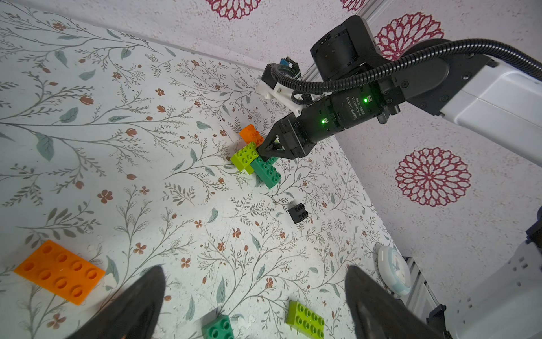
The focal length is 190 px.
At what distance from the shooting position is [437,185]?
58.4 centimetres

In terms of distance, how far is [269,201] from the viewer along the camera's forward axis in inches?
15.75

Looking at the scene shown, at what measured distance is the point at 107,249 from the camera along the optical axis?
0.231 m

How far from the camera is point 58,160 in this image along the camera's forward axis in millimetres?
242

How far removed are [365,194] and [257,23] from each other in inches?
24.75

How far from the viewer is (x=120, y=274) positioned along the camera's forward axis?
8.97 inches

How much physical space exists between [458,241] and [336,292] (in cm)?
46.3

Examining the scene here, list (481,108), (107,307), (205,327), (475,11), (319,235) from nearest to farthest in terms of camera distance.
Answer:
1. (107,307)
2. (481,108)
3. (205,327)
4. (319,235)
5. (475,11)

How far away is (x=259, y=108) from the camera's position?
532 mm

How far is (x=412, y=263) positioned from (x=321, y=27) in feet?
2.663

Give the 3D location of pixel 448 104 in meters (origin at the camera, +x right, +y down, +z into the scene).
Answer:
(0.203, -0.063, 0.201)

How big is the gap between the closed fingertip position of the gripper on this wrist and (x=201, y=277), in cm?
21.6

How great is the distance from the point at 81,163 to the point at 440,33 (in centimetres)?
88.8

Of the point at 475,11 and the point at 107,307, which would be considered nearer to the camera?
the point at 107,307

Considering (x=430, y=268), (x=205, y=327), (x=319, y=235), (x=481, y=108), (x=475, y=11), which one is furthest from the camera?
(x=430, y=268)

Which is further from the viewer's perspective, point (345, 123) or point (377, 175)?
point (377, 175)

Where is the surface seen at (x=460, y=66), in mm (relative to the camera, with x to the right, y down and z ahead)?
(202, -94, 188)

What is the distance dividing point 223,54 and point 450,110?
557 mm

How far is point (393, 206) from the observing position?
0.671 m

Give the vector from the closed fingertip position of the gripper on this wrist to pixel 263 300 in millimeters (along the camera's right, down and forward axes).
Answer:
(10, 149, 209)

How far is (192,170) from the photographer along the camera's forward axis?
335mm

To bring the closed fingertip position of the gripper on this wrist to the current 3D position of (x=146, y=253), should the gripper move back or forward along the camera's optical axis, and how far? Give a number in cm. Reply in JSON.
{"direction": "forward", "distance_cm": 15.4}

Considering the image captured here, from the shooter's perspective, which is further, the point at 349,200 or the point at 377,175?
the point at 377,175

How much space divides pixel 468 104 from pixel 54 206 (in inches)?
18.35

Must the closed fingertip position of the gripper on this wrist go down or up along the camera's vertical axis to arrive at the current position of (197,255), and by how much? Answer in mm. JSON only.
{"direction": "down", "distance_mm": 71}

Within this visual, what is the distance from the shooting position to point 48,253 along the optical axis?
19.2 cm

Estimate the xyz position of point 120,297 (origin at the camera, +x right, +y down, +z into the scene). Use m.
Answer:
(-0.051, 0.046, 0.071)
